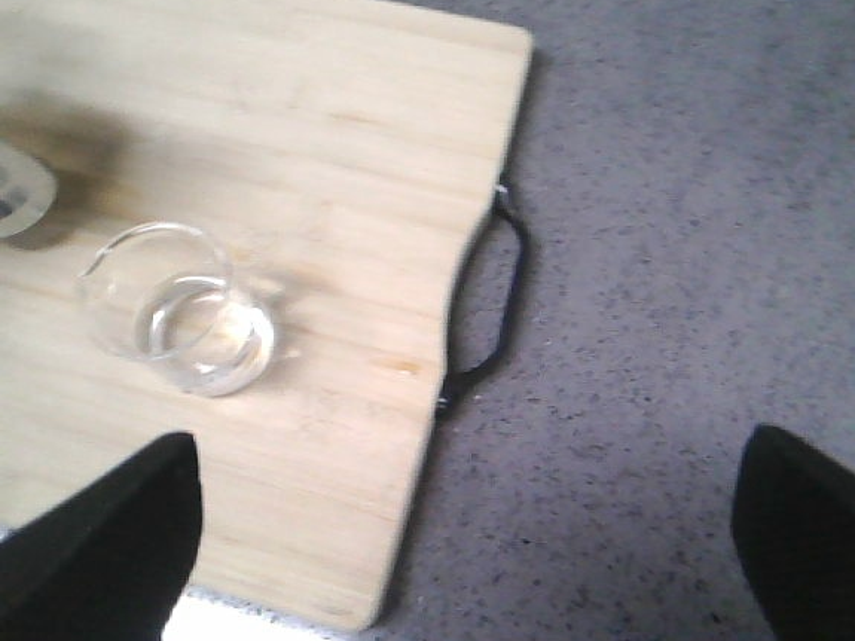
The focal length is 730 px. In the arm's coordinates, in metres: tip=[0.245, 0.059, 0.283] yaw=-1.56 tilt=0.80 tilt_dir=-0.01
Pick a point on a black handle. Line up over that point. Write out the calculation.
Black handle: pixel (457, 381)
Spot straight below the gripper: (480, 564)
Gap right in the picture ~ -0.007 m
Gap up in the picture ~ 0.066 m
Picture right, in the arm's axes = (cos(yaw), sin(yaw)) = (cos(-1.56), sin(-1.56)) = (0.011, -1.000)
Picture up, in the arm's axes = (-sin(yaw), cos(yaw)) = (1.000, 0.011)
Move = gap right * picture right + gap up * picture up = -0.007 * (0.011, -1.000) + 0.066 * (1.000, 0.011) = (0.066, 0.008) m
Goal = tip + move = (0.245, 0.059) + (0.066, 0.008) = (0.311, 0.067) m
Distance to move = sqrt(0.066**2 + 0.008**2) = 0.066 m
Lined up before moving (within 0.02 m)? 0.066 >= 0.02, so no
